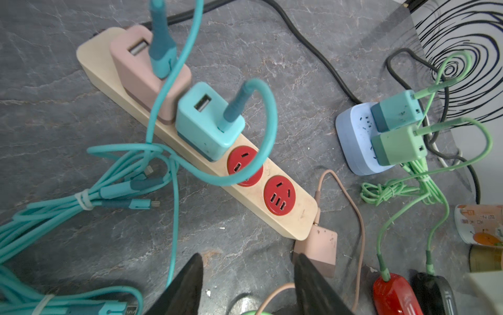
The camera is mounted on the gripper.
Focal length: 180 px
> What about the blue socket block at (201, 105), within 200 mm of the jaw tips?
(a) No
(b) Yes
(b) Yes
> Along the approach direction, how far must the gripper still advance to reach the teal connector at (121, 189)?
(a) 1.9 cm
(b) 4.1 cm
(b) 4.1 cm
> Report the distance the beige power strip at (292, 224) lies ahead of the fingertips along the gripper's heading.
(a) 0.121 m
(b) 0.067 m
(b) 0.067 m
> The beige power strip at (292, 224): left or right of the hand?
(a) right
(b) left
(a) right
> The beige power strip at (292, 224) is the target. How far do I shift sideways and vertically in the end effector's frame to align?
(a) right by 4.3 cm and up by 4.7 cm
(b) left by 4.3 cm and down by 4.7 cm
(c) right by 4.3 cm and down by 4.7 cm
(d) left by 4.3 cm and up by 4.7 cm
(c) right by 4.3 cm and down by 4.7 cm
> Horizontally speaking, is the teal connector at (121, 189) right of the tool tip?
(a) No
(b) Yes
(a) No
